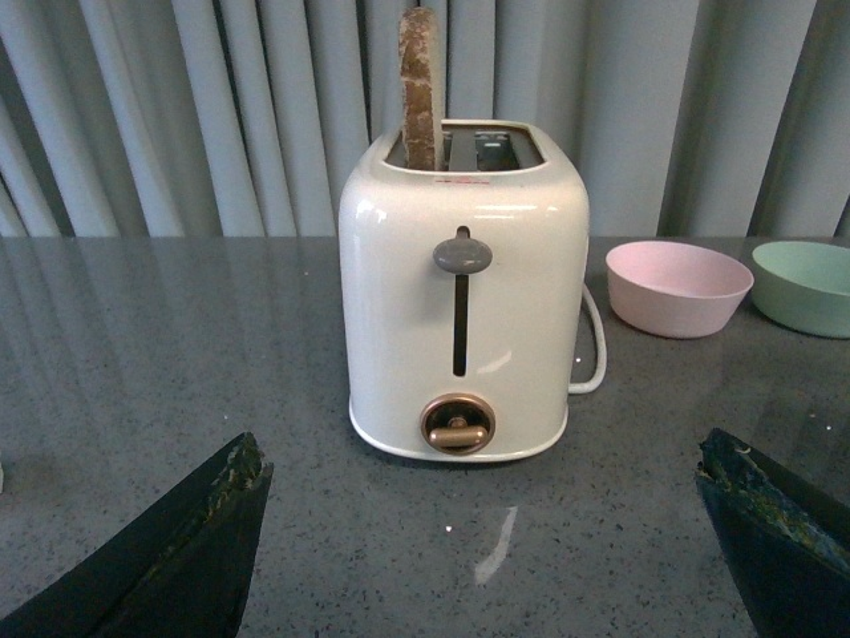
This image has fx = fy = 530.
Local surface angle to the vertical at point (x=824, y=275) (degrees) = 31
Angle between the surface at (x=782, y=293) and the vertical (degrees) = 13
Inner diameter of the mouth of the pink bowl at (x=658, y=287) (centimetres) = 11.0
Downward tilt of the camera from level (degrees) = 29
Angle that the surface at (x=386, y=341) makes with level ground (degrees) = 88
